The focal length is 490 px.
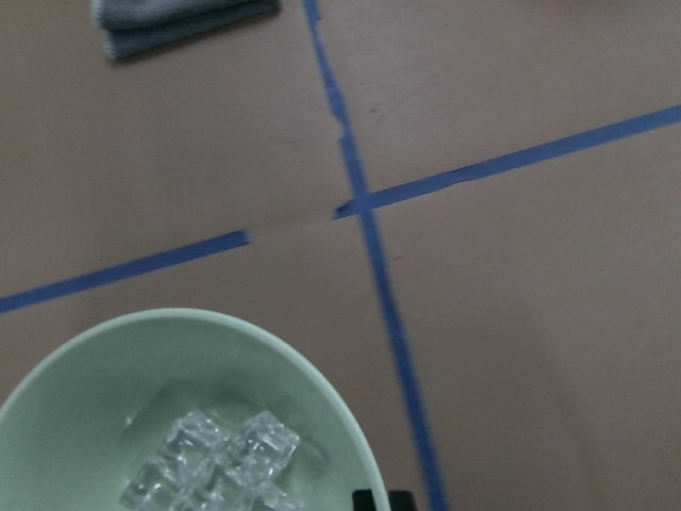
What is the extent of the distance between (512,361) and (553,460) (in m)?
0.05

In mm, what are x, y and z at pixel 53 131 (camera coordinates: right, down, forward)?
(-193, -82, 329)

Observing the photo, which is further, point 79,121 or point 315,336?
point 79,121

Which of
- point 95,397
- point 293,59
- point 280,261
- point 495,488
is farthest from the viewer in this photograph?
point 293,59

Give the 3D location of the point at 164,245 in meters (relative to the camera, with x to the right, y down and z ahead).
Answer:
(-0.109, -0.005, 0.304)

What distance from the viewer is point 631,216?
0.28 meters

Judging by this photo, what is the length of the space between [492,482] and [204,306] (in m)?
0.19

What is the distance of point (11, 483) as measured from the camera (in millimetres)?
175

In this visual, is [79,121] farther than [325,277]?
Yes

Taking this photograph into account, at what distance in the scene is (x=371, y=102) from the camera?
31.1 cm

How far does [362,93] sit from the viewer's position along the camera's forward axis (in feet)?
1.03

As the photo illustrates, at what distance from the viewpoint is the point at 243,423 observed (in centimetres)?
20.5

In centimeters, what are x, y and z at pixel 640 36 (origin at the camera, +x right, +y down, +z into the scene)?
(18.5, -13.5, 30.4)

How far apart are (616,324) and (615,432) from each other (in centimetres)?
5.7

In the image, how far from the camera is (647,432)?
25.5 cm

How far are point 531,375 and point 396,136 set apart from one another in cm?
15.9

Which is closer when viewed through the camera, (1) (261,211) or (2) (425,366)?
(2) (425,366)

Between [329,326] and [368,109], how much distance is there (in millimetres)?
138

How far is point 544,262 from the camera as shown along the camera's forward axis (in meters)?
0.28

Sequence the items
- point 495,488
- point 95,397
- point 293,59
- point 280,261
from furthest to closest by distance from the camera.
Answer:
1. point 293,59
2. point 280,261
3. point 495,488
4. point 95,397

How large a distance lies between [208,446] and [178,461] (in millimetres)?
13

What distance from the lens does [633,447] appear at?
254 mm

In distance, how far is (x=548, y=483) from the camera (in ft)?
0.83
